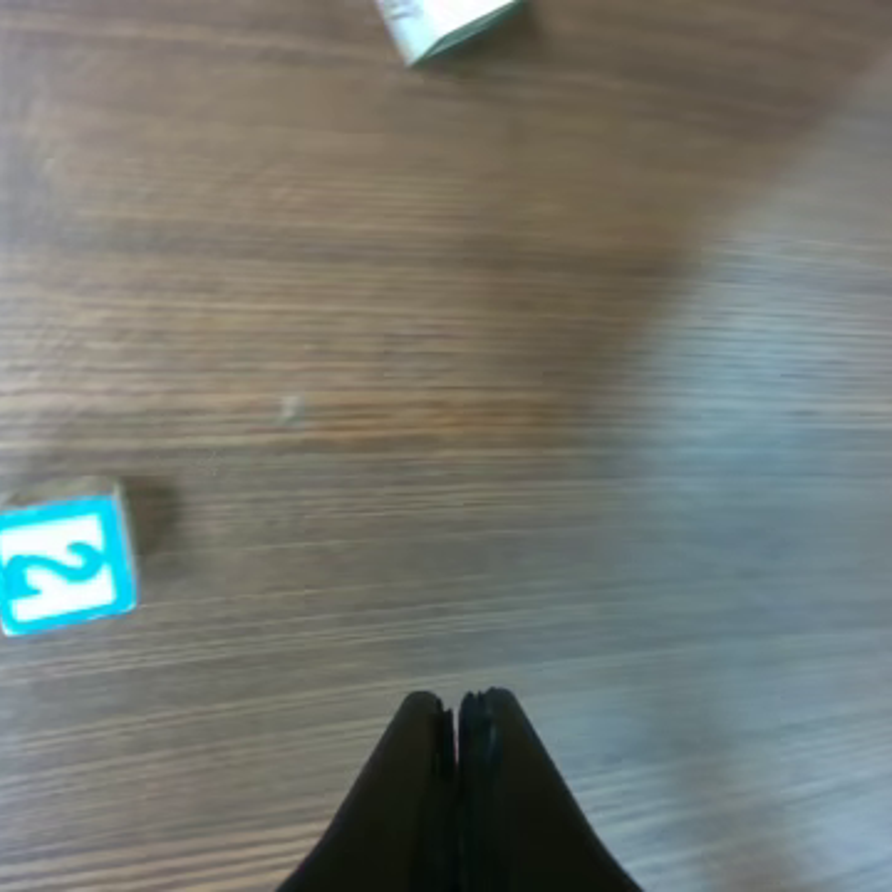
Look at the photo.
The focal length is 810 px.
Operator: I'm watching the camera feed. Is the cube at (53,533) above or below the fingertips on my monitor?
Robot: Above
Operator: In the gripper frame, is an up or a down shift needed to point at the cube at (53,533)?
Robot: Down
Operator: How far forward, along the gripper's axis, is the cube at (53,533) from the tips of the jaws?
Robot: Approximately 0.087 m
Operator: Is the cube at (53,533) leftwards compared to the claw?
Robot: Yep
